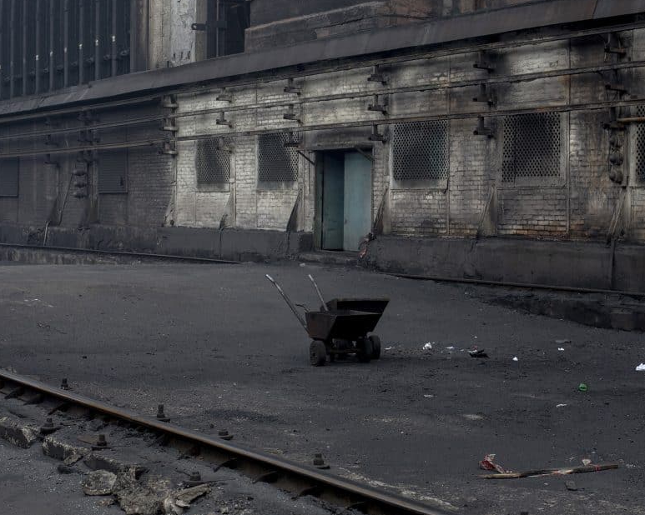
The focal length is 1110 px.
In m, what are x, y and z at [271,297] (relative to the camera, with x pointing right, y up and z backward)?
(-0.76, -0.59, -16.65)

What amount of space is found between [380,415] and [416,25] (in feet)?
39.6

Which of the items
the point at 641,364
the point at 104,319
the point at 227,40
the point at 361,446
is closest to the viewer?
the point at 361,446

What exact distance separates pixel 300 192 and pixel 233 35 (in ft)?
31.2

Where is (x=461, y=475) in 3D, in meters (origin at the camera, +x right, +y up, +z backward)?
(0.83, -1.31, -6.67)

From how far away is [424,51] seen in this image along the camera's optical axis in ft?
63.2

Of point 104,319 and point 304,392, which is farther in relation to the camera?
point 104,319

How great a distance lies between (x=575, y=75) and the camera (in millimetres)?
16664

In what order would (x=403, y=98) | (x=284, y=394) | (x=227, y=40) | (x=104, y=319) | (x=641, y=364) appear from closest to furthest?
(x=284, y=394), (x=641, y=364), (x=104, y=319), (x=403, y=98), (x=227, y=40)

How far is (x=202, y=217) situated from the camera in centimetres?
2579

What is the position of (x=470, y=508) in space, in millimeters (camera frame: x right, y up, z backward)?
(776, -1322, -5830)

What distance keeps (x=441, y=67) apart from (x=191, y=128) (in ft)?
28.3

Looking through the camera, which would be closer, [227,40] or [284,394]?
[284,394]

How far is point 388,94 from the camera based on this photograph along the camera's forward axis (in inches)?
796

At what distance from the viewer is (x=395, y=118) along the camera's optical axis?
20.0 m

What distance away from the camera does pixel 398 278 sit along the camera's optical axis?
60.1 ft

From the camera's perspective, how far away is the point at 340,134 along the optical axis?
21625 mm

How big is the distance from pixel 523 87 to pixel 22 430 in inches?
471

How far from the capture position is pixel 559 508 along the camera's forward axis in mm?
5831

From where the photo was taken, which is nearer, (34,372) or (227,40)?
(34,372)

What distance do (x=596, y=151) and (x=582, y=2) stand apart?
222cm

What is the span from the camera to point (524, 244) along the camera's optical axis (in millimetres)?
17144

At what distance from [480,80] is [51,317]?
802 centimetres
